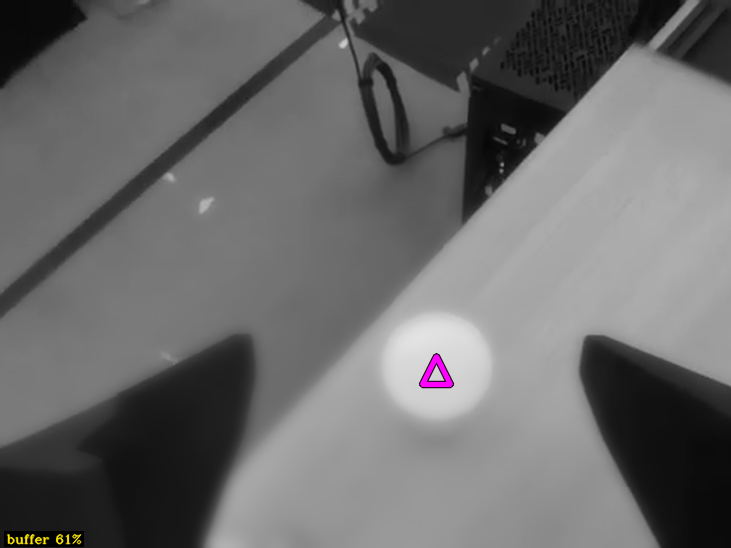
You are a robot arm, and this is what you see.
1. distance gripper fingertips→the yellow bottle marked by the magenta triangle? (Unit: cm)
The yellow bottle marked by the magenta triangle is located 0.6 centimeters from the end effector's fingertips.
